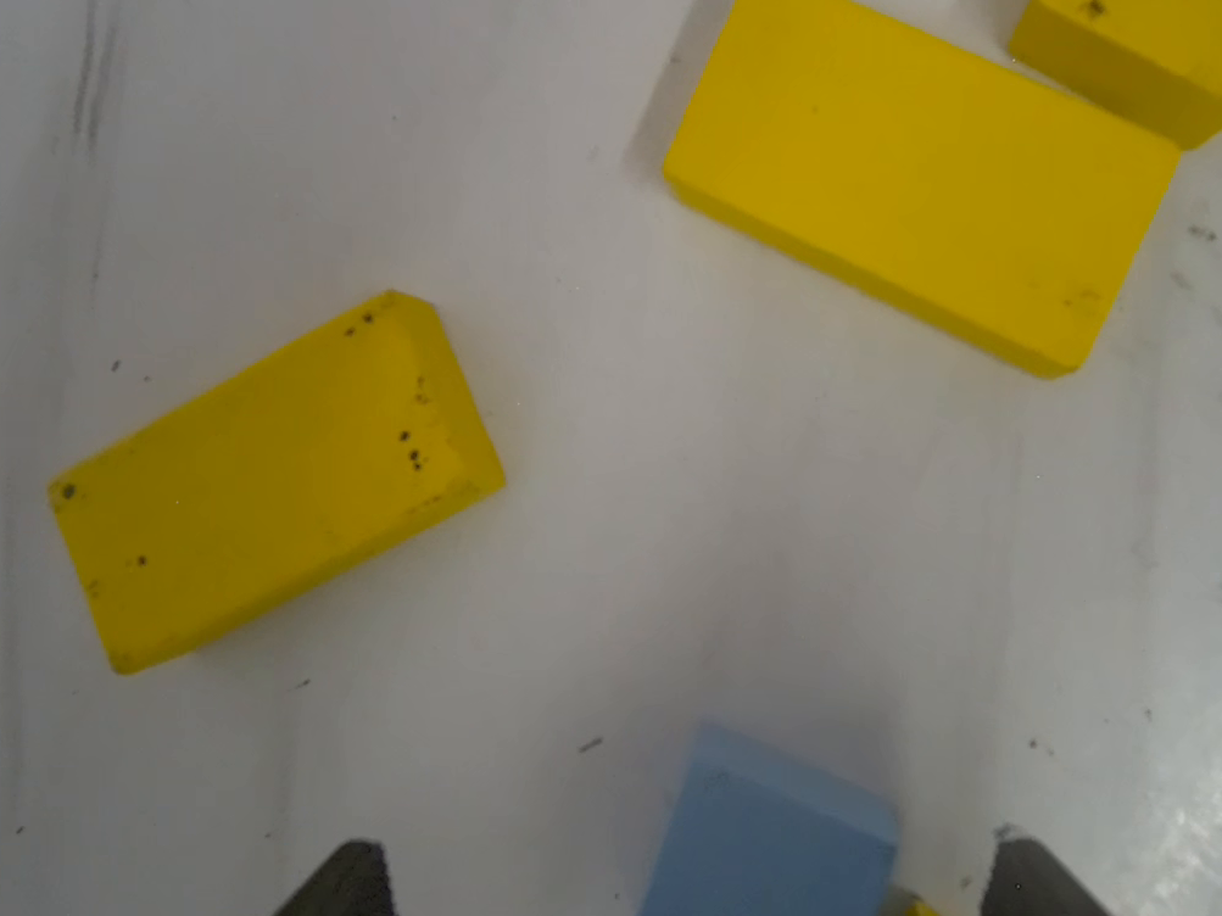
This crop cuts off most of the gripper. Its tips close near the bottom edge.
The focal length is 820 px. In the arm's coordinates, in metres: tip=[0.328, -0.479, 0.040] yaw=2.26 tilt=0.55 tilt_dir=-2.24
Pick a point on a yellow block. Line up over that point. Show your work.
Yellow block: pixel (333, 448)
Going straight down, the gripper lands at: (706, 844)
Gap right in the image ≈ -0.052 m
Gap up in the image ≈ 0.049 m
Image right, in the arm's axes = (cos(yaw), sin(yaw)) = (cos(2.26), sin(2.26)) = (-0.636, 0.772)
Image up, in the arm's axes = (-sin(yaw), cos(yaw)) = (-0.772, -0.636)
Move = gap right × image right + gap up × image up = -0.052 × (-0.636, 0.772) + 0.049 × (-0.772, -0.636) = (-0.005, -0.071) m
Goal = tip + move = (0.328, -0.479) + (-0.005, -0.071) = (0.323, -0.550) m
Distance to move = √((-0.005)² + (-0.071)²) = 0.071 m
Lined up before moving (within 0.02 m)? 0.071 ≥ 0.02, so no
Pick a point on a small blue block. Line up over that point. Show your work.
Small blue block: pixel (780, 844)
Going straight down, the gripper lands at: (706, 844)
Gap right in the image ≈ 0.010 m
Gap up in the image ≈ 0.001 m
Image right, in the arm's axes = (cos(yaw), sin(yaw)) = (cos(2.26), sin(2.26)) = (-0.636, 0.772)
Image up, in the arm's axes = (-sin(yaw), cos(yaw)) = (-0.772, -0.636)
Move = gap right × image right + gap up × image up = 0.010 × (-0.636, 0.772) + 0.001 × (-0.772, -0.636) = (-0.007, 0.007) m
Goal = tip + move = (0.328, -0.479) + (-0.007, 0.007) = (0.321, -0.472) m
Distance to move = √((-0.007)² + 0.007²) = 0.010 m
Lined up before moving (within 0.02 m)? 0.010 < 0.02, so yes
